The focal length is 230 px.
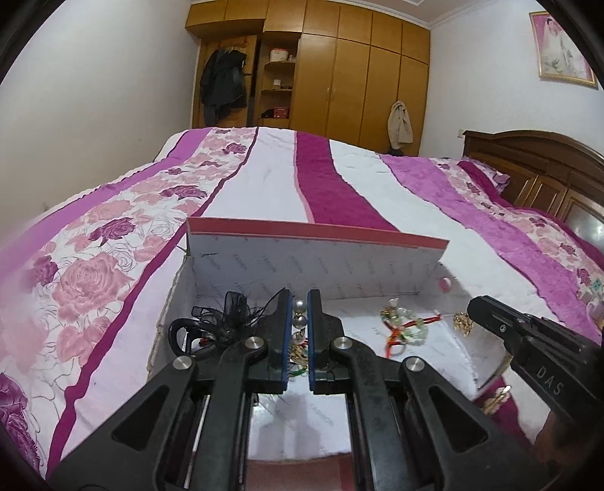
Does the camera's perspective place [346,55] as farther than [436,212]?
Yes

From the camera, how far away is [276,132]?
1.09 metres

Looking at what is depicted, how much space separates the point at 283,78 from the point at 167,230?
285.5 centimetres

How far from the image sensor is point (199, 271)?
19.8cm

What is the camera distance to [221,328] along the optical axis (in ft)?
0.45

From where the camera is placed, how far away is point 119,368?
11.9cm

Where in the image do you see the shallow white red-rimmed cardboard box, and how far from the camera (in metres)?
(313,264), 0.215 metres

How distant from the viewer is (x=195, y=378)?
0.200ft

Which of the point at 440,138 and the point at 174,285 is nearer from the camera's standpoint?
the point at 174,285

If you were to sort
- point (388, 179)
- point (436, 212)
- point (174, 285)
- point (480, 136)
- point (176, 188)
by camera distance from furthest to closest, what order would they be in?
point (480, 136) > point (388, 179) > point (436, 212) > point (176, 188) > point (174, 285)

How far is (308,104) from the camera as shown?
2145mm

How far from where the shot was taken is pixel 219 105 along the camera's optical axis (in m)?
2.33

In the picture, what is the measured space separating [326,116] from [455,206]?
1927 mm

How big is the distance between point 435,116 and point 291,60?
179.1cm

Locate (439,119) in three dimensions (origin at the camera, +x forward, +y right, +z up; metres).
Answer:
(1.909, 1.525, 1.312)

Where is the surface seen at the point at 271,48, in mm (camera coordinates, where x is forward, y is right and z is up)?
(2149, -324, 2402)

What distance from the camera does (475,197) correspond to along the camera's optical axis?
0.97m

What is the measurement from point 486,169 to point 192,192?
1685 mm
